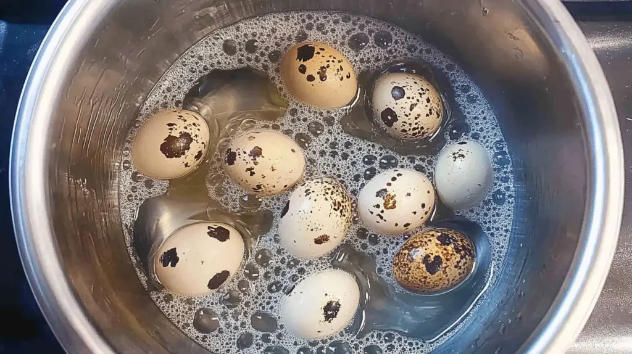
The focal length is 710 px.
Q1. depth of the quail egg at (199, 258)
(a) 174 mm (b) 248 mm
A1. (b)

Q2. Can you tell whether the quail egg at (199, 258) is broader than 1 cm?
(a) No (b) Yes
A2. (b)

